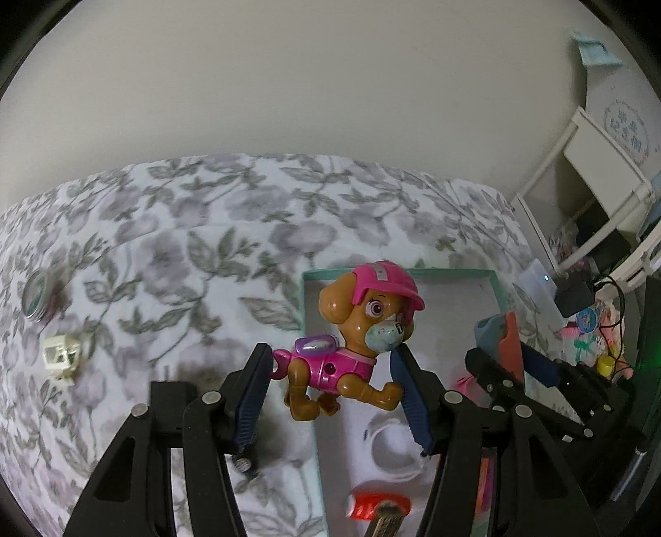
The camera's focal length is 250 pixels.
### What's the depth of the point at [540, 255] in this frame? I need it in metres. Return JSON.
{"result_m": 0.380}

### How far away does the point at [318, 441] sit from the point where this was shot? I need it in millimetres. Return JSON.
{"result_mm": 176}

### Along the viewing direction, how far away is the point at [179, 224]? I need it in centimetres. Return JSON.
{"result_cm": 25.1}

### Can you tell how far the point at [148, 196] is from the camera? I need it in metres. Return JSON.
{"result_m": 0.263}

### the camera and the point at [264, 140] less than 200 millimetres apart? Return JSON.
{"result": false}

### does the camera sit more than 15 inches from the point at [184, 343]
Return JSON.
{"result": false}

